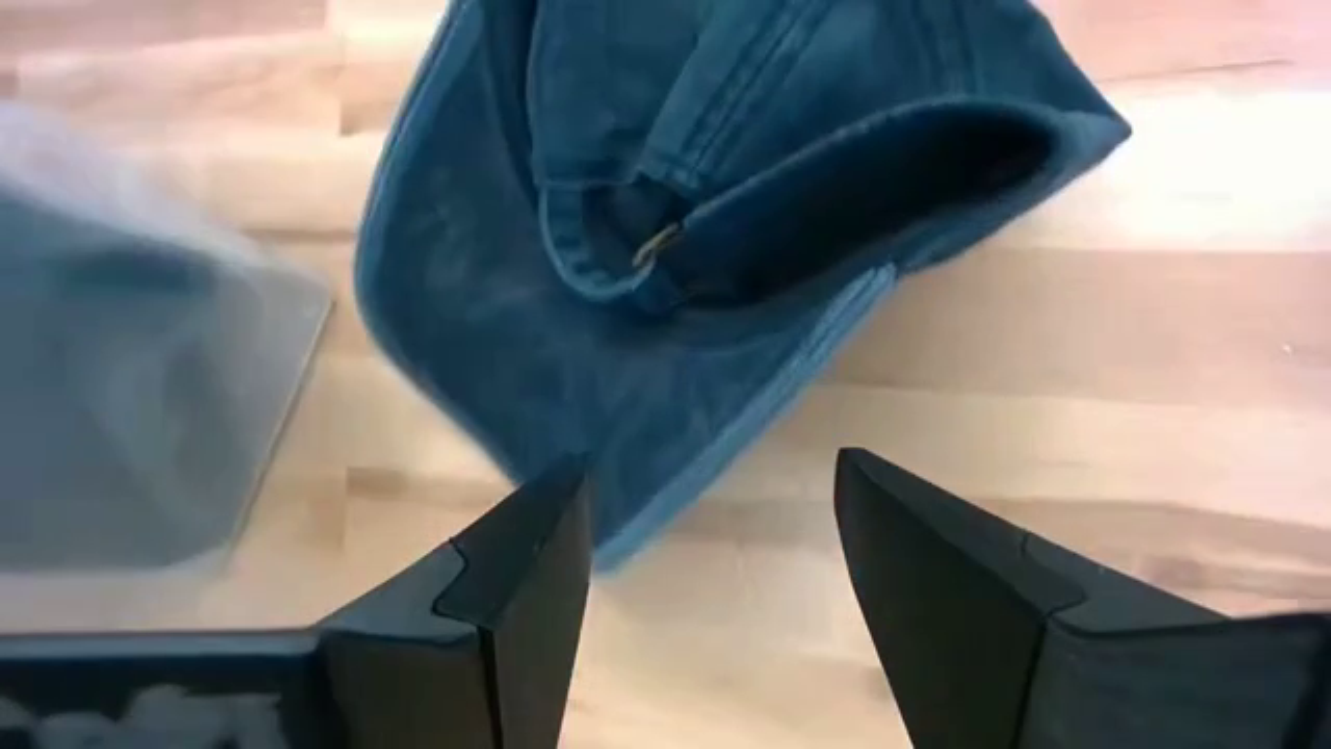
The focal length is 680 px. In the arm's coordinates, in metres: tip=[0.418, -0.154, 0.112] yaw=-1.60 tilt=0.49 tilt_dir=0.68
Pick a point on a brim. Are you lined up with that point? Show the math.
Brim: pixel (562, 377)
Going straight down, the gripper lands at: (814, 430)
Offset right in the image ≈ -0.084 m
Offset up in the image ≈ 0.017 m
Image right, in the arm's axes = (cos(yaw), sin(yaw)) = (cos(-1.60), sin(-1.60)) = (-0.029, -1.000)
Image up, in the arm's axes = (-sin(yaw), cos(yaw)) = (1.000, -0.029)
Move = offset right * image right + offset up * image up = -0.084 * (-0.029, -1.000) + 0.017 * (1.000, -0.029) = (0.019, 0.084) m
New position = tip + move = (0.418, -0.154) + (0.019, 0.084) = (0.437, -0.070) m
Length of the move = sqrt(0.019^2 + 0.084^2) = 0.086 m
Lined up (within 0.02 m)? 0.086 >= 0.02, so no
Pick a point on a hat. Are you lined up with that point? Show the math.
Hat: pixel (676, 175)
Going straight down, the gripper lands at: (814, 430)
Offset right in the image ≈ -0.037 m
Offset up in the image ≈ 0.076 m
Image right, in the arm's axes = (cos(yaw), sin(yaw)) = (cos(-1.60), sin(-1.60)) = (-0.029, -1.000)
Image up, in the arm's axes = (-sin(yaw), cos(yaw)) = (1.000, -0.029)
Move = offset right * image right + offset up * image up = -0.037 * (-0.029, -1.000) + 0.076 * (1.000, -0.029) = (0.077, 0.035) m
New position = tip + move = (0.418, -0.154) + (0.077, 0.035) = (0.495, -0.119) m
Length of the move = sqrt(0.077^2 + 0.035^2) = 0.085 m
Lined up (within 0.02 m)? 0.085 >= 0.02, so no
